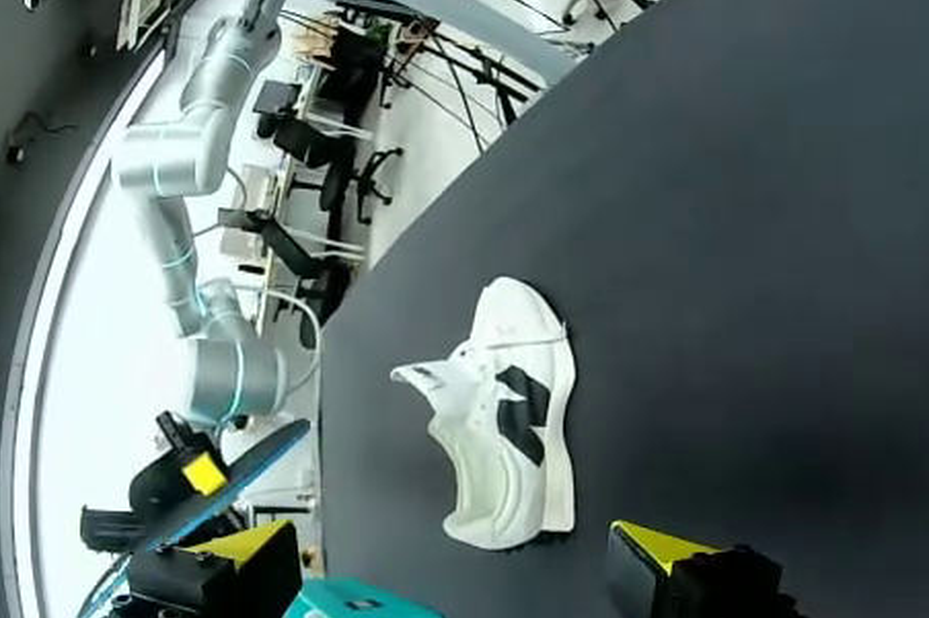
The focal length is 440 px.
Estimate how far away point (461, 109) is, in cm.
233.7
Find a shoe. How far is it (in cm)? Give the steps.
Pixel: (496, 397)
Edges: (434, 439), (570, 393)
Apparent span = sqrt((570 - 434)**2 + (439 - 393)**2) = 144 px
Actual span ~ 14.5 cm
Depth = focal length * actual span / apparent span = 440 * 14.5 / 144 = 44.3 cm
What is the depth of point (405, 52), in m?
1.15
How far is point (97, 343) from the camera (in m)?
2.53
